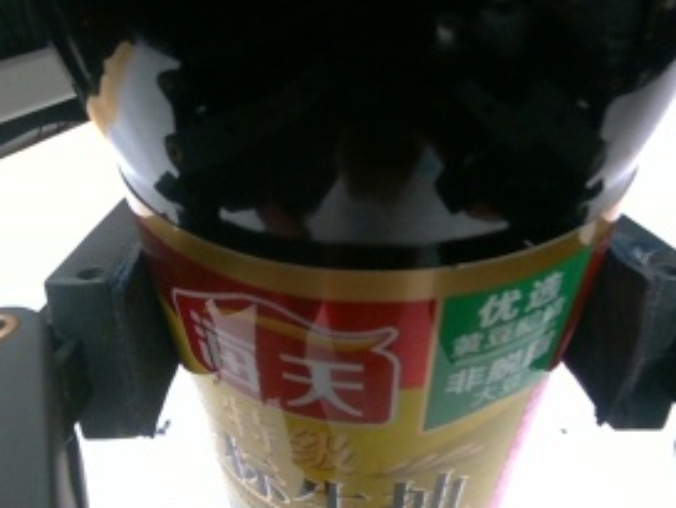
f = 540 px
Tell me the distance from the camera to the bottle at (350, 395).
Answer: It's 7.2 cm away.
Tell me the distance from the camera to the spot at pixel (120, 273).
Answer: It's 7.8 cm away.
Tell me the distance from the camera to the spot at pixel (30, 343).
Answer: It's 7.1 cm away.
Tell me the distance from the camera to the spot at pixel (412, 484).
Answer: It's 8.5 cm away.
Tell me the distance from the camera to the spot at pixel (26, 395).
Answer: It's 6.2 cm away.
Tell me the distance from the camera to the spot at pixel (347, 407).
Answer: It's 7.4 cm away.
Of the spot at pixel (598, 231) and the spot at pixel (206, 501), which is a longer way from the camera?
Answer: the spot at pixel (206, 501)
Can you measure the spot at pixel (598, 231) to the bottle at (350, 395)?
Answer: I'd say 3.8 cm.
